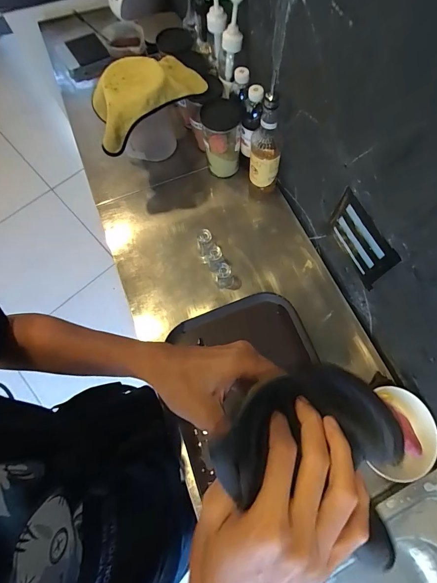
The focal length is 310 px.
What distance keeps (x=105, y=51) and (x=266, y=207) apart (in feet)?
2.28

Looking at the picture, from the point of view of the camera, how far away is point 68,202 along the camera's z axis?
1752mm

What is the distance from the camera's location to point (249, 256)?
33.84 inches

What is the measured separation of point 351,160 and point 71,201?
5.424 ft

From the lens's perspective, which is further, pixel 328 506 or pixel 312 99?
pixel 312 99

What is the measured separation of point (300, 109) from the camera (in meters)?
0.53

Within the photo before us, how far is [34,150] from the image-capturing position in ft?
6.31

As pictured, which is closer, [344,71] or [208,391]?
[208,391]

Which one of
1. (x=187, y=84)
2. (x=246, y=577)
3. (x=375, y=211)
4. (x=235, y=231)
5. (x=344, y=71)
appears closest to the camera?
(x=246, y=577)

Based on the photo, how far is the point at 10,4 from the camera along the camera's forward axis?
3.159ft

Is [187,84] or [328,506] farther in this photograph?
[187,84]

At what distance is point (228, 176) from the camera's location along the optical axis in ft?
2.69

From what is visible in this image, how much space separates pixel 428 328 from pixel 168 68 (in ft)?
2.51

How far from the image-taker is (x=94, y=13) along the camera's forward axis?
105.1cm

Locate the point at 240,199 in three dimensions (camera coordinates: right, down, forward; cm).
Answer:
(6.3, -25.5, 81.3)

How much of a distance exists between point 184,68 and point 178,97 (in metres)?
0.10

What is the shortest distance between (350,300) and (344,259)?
0.10 meters

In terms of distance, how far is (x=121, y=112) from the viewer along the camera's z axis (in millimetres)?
634

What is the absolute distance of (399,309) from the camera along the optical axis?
534 millimetres

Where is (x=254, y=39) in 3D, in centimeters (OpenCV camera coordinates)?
(7.6, -52.2, 58.0)

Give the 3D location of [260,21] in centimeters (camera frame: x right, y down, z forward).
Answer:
(8.3, -53.3, 54.5)

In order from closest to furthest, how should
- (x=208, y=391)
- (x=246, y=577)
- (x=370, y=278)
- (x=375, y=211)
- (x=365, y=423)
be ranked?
(x=246, y=577)
(x=365, y=423)
(x=208, y=391)
(x=375, y=211)
(x=370, y=278)

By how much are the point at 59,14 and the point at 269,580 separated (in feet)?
4.56
